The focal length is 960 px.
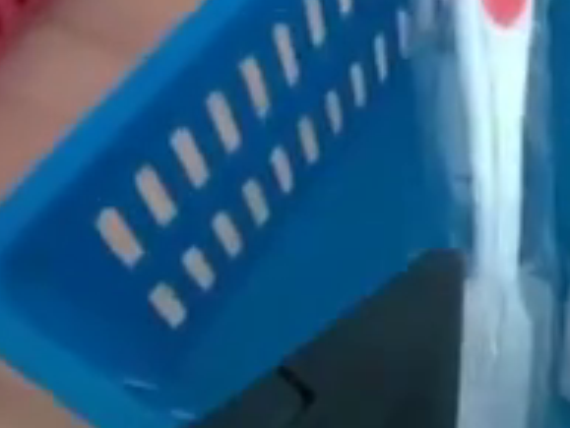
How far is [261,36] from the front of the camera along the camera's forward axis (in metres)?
0.14

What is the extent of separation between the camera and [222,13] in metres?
0.13

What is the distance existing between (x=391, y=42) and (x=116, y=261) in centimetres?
6.3

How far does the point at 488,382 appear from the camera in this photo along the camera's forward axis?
5.09 inches

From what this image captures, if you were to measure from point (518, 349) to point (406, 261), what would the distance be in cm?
4.3

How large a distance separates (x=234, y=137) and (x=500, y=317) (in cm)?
4.9

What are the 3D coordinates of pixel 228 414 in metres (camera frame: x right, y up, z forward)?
(-0.003, -0.014, 0.070)

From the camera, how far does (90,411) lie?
11.2cm

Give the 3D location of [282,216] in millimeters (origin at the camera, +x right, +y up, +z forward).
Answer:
(0, 0, 171)

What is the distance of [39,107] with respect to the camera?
0.19m

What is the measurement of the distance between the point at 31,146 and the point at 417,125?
0.226 feet

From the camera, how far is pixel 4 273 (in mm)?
118

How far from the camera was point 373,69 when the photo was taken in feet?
0.55

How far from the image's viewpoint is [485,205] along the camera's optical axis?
132 millimetres

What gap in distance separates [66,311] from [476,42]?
6.4cm

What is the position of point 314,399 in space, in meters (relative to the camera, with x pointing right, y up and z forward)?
(0.003, -0.013, 0.071)

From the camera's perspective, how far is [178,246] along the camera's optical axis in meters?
0.15
